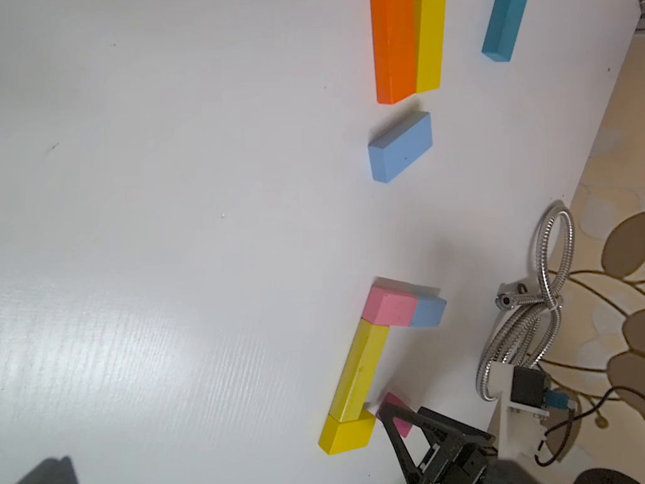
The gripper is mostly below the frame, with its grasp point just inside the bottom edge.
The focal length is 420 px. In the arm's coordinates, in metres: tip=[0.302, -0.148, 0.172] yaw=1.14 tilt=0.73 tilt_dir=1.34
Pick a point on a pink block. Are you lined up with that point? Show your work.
Pink block: pixel (388, 305)
Where the gripper would land if it went straight down: (68, 268)
Gap right in the picture: about 0.244 m
Gap up in the picture: about -0.093 m
Picture right, in the arm's axes = (cos(yaw), sin(yaw)) = (cos(1.14), sin(1.14)) = (0.418, 0.909)
Picture up, in the arm's axes = (-sin(yaw), cos(yaw)) = (-0.909, 0.418)
Move = gap right * picture right + gap up * picture up = 0.244 * (0.418, 0.909) + (-0.093) * (-0.909, 0.418) = (0.187, 0.183) m
Target = tip + move = (0.302, -0.148) + (0.187, 0.183) = (0.489, 0.035) m
Length of the move = sqrt(0.187^2 + 0.183^2) = 0.262 m
Lined up (within 0.02 m)? 0.262 >= 0.02, so no
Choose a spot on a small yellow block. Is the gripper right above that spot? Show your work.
Small yellow block: pixel (430, 5)
Where the gripper would land if it went straight down: (68, 268)
Gap right in the picture: about 0.252 m
Gap up in the picture: about 0.128 m
Picture right, in the arm's axes = (cos(yaw), sin(yaw)) = (cos(1.14), sin(1.14)) = (0.418, 0.909)
Picture up, in the arm's axes = (-sin(yaw), cos(yaw)) = (-0.909, 0.418)
Move = gap right * picture right + gap up * picture up = 0.252 * (0.418, 0.909) + 0.128 * (-0.909, 0.418) = (-0.011, 0.283) m
Target = tip + move = (0.302, -0.148) + (-0.011, 0.283) = (0.291, 0.135) m
Length of the move = sqrt((-0.011)^2 + 0.283^2) = 0.283 m
Lined up (within 0.02 m)? 0.283 >= 0.02, so no
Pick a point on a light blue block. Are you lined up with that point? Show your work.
Light blue block: pixel (430, 308)
Where the gripper would land if it went straight down: (68, 268)
Gap right in the picture: about 0.313 m
Gap up in the picture: about -0.119 m
Picture right, in the arm's axes = (cos(yaw), sin(yaw)) = (cos(1.14), sin(1.14)) = (0.418, 0.909)
Picture up, in the arm's axes = (-sin(yaw), cos(yaw)) = (-0.909, 0.418)
Move = gap right * picture right + gap up * picture up = 0.313 * (0.418, 0.909) + (-0.119) * (-0.909, 0.418) = (0.239, 0.235) m
Target = tip + move = (0.302, -0.148) + (0.239, 0.235) = (0.541, 0.087) m
Length of the move = sqrt(0.239^2 + 0.235^2) = 0.335 m
Lined up (within 0.02 m)? 0.335 >= 0.02, so no
